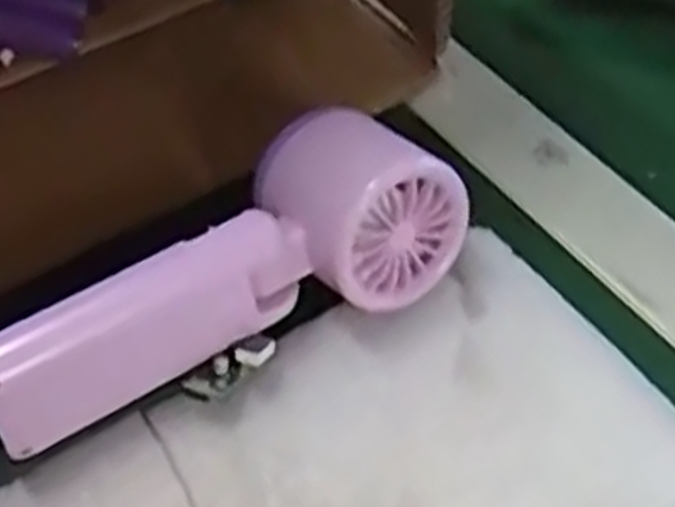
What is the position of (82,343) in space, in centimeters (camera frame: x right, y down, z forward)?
(-7.7, 2.7, 32.1)

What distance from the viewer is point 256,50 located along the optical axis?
47.7cm

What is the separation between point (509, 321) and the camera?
0.368 metres

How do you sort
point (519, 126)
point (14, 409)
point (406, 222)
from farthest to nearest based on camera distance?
1. point (519, 126)
2. point (406, 222)
3. point (14, 409)

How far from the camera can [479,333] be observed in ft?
1.202

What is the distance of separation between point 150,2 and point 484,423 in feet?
0.875

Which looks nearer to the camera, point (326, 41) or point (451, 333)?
point (451, 333)

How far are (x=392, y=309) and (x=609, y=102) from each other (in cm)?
21.2

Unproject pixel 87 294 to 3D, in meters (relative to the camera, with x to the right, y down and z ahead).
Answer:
(-0.075, 0.012, 0.321)

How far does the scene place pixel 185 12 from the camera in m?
0.489

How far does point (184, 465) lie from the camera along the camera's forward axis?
1.102ft

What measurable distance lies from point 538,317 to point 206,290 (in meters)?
0.115

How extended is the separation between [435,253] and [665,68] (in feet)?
0.656

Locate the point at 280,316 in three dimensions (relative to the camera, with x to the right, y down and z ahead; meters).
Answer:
(-0.019, 0.021, 0.358)

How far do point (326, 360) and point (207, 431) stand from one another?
0.150 ft

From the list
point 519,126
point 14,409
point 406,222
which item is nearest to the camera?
point 14,409

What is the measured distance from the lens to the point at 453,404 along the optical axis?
1.141ft

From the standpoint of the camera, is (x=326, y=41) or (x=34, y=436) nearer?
(x=34, y=436)

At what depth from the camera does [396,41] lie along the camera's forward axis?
458 mm

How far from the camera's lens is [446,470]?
330 mm

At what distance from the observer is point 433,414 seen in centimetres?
34.4

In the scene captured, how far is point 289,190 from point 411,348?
6.7 cm

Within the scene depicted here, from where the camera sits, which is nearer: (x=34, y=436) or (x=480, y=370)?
(x=34, y=436)
